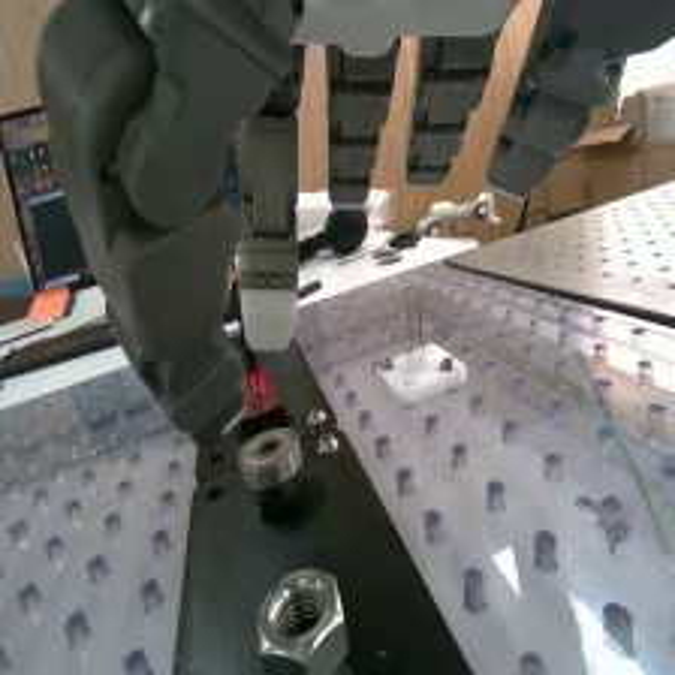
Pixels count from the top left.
A grasp on the ball bearing requires a jaw opening of about 2.3 cm.
Between the black plate and the ball bearing, the greater distance from the camera belongs to the ball bearing.
The real-world distance between the black strip and the black plate is approximately 4.3 cm.
